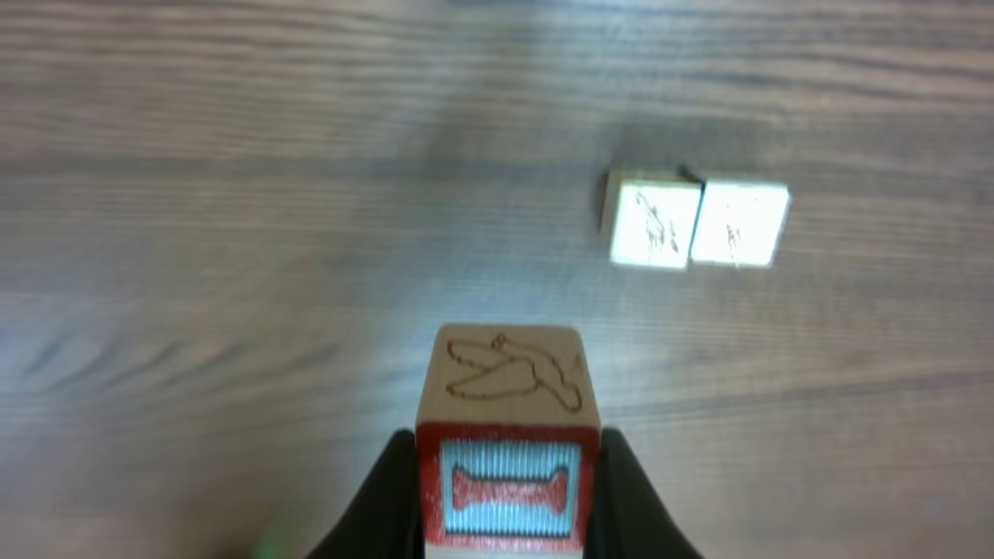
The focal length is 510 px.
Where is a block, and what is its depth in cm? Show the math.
Position in the image: (508, 420)
Edges: (417, 440), (598, 440)
Span in pixels = 598 - 417 = 181 px
True span ~ 2.8 cm
Depth = focal length * true span / span in pixels = 510 * 2.8 / 181 = 7.9 cm
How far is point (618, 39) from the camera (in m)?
0.188
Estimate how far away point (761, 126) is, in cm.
19.9
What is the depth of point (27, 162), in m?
0.214
